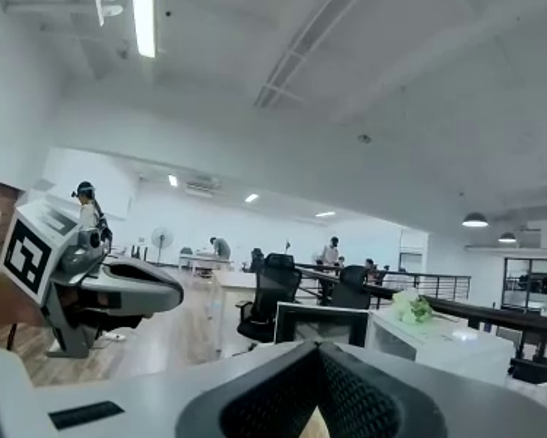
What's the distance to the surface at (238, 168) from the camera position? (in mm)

3554 mm.

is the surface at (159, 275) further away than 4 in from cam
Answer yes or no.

Yes.

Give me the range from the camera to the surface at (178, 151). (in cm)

329.5 cm.

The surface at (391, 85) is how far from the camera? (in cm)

258.5 cm.

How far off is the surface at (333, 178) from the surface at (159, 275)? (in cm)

403.2 cm.

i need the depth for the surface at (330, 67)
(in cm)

264.8 cm.

